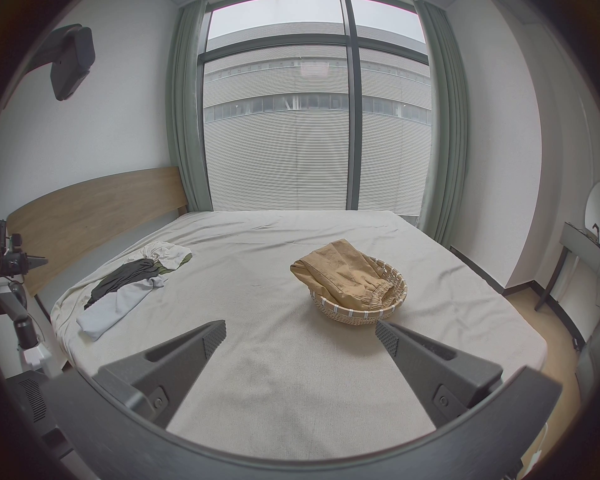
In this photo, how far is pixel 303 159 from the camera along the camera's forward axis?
1.361 m

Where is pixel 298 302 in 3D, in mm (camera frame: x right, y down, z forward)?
(-3, 173, 436)

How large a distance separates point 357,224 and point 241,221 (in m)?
0.806

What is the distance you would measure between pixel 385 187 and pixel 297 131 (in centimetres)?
91.9

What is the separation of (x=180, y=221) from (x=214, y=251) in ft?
2.509

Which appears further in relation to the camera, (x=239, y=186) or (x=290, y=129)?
(x=239, y=186)

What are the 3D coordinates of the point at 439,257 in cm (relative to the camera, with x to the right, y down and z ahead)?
(65.4, 8.1, 61.7)

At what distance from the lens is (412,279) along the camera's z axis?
0.495 metres

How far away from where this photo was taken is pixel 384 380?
22.6 cm

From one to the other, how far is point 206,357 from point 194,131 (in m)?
1.702

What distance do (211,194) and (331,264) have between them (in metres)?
1.533

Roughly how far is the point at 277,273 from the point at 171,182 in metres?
1.398

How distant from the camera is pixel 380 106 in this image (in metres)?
1.039

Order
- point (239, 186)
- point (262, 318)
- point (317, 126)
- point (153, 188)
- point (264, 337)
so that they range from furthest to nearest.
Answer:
point (239, 186) > point (317, 126) > point (153, 188) > point (262, 318) > point (264, 337)

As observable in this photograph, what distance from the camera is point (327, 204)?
1513 millimetres

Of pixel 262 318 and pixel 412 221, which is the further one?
pixel 412 221

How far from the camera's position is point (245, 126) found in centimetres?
125.0

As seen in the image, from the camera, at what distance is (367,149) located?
1.198 metres

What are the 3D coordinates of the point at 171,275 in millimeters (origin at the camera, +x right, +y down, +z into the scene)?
(-522, 143, 548)

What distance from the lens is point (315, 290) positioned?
0.355 meters

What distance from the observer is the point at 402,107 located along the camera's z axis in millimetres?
1012

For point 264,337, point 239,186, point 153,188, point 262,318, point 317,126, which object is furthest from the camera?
point 239,186

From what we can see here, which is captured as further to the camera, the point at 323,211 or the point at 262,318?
the point at 323,211
